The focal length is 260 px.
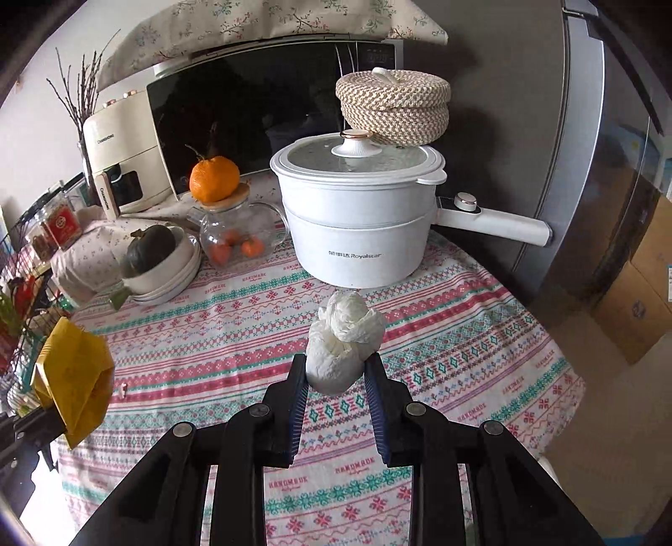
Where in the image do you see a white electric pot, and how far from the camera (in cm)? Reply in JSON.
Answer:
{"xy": [357, 227], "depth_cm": 28.4}

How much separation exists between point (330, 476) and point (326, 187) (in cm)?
29.4

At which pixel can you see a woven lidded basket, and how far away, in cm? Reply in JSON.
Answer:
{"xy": [393, 105], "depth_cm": 24.5}

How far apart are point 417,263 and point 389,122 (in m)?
0.208

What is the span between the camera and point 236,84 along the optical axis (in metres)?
0.295

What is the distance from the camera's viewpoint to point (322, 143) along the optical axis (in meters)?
0.344

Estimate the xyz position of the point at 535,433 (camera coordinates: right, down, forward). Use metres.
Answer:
(0.228, 0.158, 0.200)

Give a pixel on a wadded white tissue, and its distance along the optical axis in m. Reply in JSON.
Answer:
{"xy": [342, 345], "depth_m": 0.104}

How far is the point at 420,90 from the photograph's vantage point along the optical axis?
229mm

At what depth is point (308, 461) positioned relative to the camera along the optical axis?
22.4cm

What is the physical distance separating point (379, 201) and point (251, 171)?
29.4 cm

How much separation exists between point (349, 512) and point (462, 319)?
0.279 m

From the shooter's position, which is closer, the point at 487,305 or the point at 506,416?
the point at 506,416

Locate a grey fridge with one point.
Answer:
(588,147)

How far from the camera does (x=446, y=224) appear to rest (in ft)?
1.139

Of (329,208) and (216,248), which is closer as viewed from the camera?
(329,208)

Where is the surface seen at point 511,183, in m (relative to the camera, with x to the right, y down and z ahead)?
(0.325, -0.209, 0.371)

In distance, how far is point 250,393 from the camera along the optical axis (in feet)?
0.911

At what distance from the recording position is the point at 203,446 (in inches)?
2.45

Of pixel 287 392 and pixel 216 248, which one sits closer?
pixel 287 392

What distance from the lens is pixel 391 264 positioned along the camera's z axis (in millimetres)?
332
